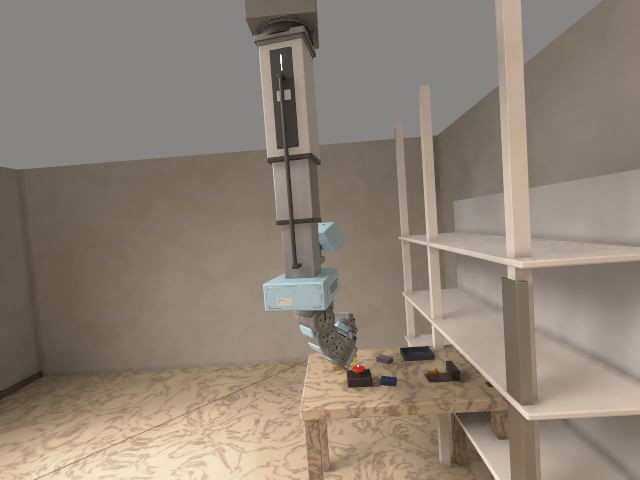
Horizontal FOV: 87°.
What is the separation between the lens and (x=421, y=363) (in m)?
1.987

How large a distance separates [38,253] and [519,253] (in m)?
5.057

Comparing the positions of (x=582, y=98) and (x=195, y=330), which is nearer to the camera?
(x=582, y=98)

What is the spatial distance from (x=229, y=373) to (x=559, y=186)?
3.625 metres

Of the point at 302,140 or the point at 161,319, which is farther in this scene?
the point at 161,319

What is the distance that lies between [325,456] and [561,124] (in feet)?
8.047

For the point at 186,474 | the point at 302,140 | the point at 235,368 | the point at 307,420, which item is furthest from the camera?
the point at 235,368

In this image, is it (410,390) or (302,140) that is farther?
(410,390)

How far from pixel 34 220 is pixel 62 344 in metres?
1.548

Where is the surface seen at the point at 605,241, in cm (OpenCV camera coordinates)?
(114.4, 0.6, 135.8)

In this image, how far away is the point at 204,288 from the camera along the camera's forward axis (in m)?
4.072

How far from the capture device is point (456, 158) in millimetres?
3369

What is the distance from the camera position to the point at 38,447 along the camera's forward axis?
2.744m

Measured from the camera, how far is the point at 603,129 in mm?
1572

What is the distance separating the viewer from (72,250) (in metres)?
4.099

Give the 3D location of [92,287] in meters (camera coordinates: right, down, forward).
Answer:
(-2.763, 0.577, 4.115)

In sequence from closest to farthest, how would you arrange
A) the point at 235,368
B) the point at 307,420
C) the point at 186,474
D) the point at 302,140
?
1. the point at 302,140
2. the point at 307,420
3. the point at 186,474
4. the point at 235,368

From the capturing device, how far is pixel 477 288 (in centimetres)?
261.3

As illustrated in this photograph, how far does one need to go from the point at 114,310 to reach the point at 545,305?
173.06 inches

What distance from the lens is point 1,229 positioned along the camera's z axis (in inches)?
150.09

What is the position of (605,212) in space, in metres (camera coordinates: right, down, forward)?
(1.135, -0.109, 1.348)

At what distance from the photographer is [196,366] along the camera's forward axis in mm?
4126

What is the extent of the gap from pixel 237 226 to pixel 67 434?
2.446 meters
